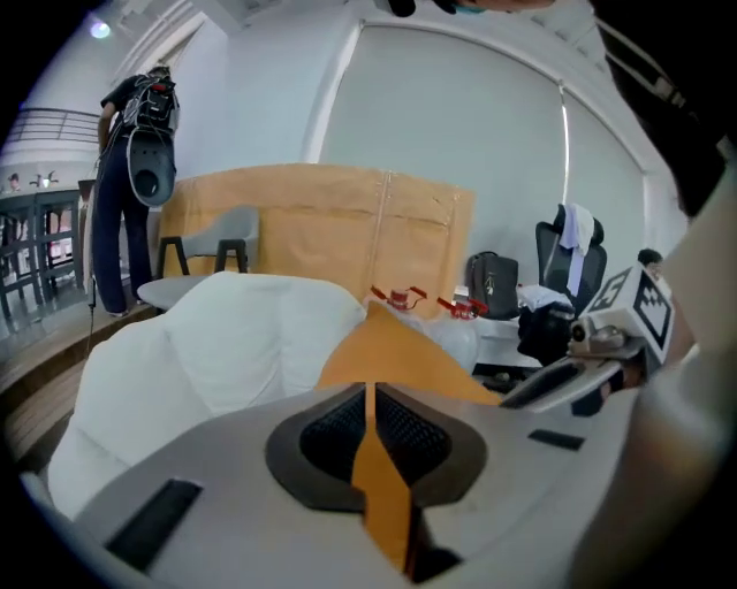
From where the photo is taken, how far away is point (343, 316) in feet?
1.342

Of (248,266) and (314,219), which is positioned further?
(314,219)

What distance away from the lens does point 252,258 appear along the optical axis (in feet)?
2.023

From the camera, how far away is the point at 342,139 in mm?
797

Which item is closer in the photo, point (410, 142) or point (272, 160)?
point (272, 160)

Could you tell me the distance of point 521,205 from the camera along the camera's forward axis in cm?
83.6

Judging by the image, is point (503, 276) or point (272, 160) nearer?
point (272, 160)

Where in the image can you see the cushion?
(404, 356)

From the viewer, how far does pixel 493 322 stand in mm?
828

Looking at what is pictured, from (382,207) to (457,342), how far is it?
2.050ft

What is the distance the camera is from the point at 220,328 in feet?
0.856

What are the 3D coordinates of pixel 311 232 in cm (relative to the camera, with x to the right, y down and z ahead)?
(-27.4, -28.6, 75.4)

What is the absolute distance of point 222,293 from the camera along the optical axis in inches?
10.83

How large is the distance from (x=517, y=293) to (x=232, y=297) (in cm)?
129.6

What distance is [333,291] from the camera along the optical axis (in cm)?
41.9

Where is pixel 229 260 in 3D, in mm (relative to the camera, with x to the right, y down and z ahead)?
(-547, -133, 559)

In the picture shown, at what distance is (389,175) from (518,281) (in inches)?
42.49

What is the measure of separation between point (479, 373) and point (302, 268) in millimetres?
1146
